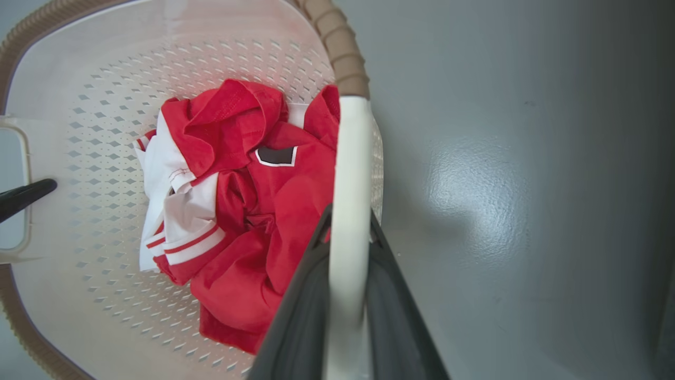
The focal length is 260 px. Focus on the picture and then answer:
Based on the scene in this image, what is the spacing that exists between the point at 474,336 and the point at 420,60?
223mm

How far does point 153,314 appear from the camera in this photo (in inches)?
7.96

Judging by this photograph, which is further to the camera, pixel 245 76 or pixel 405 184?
pixel 405 184

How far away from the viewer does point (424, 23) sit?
0.662 ft

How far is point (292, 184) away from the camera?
0.532ft

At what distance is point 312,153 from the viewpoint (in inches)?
6.76

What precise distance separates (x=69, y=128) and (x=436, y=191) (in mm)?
288

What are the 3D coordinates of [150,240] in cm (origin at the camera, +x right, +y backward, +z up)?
(-14.5, -19.6, -4.0)

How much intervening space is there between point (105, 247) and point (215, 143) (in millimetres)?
141

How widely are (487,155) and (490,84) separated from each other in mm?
53

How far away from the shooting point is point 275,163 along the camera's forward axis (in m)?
0.179

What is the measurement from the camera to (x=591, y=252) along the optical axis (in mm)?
172

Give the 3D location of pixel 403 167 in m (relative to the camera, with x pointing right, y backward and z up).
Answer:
(0.054, -0.211, 0.017)

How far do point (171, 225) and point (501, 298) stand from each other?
0.807 ft

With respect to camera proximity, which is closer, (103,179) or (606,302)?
(606,302)

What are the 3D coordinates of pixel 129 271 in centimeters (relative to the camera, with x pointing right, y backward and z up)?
(-18.3, -22.1, -7.3)

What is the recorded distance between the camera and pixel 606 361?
0.559 feet

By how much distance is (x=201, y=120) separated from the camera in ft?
0.612

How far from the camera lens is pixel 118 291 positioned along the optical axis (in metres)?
0.208

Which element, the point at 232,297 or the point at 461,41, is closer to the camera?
the point at 232,297

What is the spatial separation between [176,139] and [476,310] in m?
0.268
